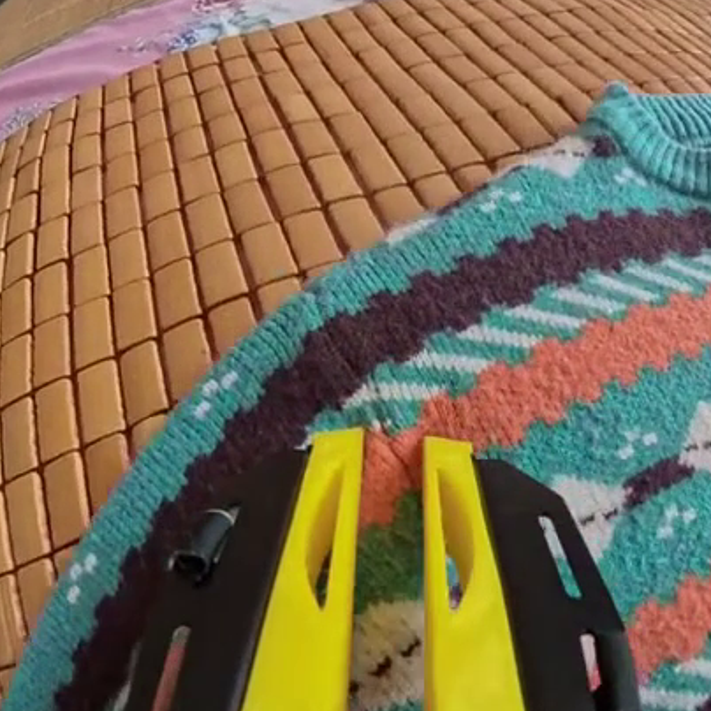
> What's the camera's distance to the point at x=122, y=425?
12.8 in.
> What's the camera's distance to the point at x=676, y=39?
20.7 in.
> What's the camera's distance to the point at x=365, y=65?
20.6 in.
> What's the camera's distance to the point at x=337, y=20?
23.3 in.
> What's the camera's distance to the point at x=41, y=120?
23.1 in.
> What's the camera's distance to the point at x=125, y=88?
22.7 in.
